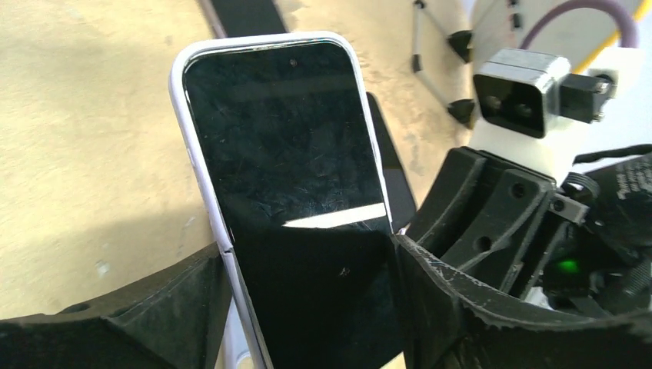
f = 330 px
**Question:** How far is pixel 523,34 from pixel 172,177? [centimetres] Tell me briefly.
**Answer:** Best guess: 44.3 cm.

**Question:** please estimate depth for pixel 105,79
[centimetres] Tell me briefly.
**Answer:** About 19.7 cm.

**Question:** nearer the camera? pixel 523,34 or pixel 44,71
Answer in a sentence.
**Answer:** Pixel 44,71 is closer to the camera.

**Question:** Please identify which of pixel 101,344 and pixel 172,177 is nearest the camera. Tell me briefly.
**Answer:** Looks like pixel 101,344.

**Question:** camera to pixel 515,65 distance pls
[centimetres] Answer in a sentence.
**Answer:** That's 17.2 cm.

